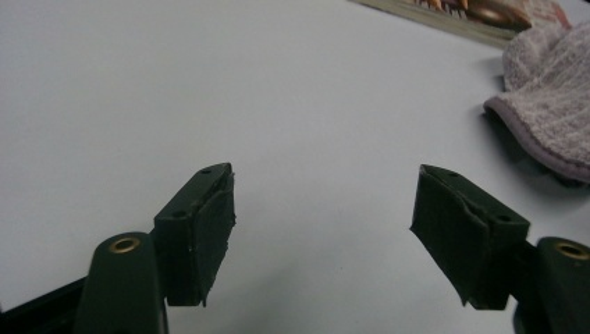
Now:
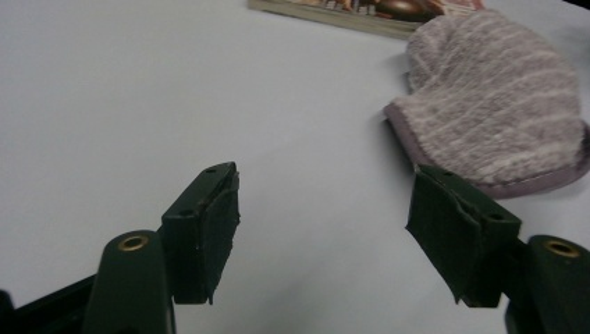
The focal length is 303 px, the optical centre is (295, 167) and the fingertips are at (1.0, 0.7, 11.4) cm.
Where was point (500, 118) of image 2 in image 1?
out of view
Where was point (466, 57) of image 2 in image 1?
[577, 62]
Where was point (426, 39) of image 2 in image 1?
[528, 44]
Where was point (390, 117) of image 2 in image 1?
[494, 109]
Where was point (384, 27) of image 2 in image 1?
[477, 32]
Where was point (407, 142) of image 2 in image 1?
[517, 132]
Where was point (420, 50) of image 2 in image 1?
[521, 54]
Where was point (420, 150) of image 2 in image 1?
[533, 139]
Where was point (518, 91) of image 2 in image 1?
out of view
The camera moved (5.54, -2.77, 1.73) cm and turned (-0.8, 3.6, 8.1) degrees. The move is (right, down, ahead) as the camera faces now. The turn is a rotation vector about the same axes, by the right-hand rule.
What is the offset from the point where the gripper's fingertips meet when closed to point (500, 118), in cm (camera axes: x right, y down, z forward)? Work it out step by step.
Match in image 1: out of view, so can't triangulate
Estimated depth ~ 17.1 cm
Right of the camera = (x - centre x) * depth / focal length = (500 - 295) * 17.1 / 303 = 11.6 cm
Down from the camera = (y - centre y) * depth / focal length = (118 - 167) * 17.1 / 303 = -2.8 cm
From the fingertips = (right, down, depth) - fingertips = (11.6, -2.8, 17.1) - (1.0, 0.7, 11.4) = (10.6, -3.5, 5.7) cm
Between the fingers? no
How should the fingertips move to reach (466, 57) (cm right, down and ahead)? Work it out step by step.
Match in image 1: (577, 62)
Lens distortion: small
With the camera's turn undone = (577, 62) rotated by (0.8, -3.6, -8.1) degrees = (528, 27)
Parallax in x = 528 - 466 = 62 px
Pixels from centre = 528 - 295 = 233 px
Depth = (focal length * move right - pixels from centre * move ahead) / parallax = (303 * 5.54 - 233 * 1.73) / 62 = (1678.62 - 403.09) / 62 = 1275.53 / 62 = 20.6 cm
Right of the camera ~ 11.8 cm
Down from the camera ~ -7.5 cm
From the fingertips = (right, down, depth) - fingertips = (11.8, -7.5, 20.6) - (1.0, 0.7, 11.4) = (10.8, -8.2, 9.2) cm
Between the fingers? no
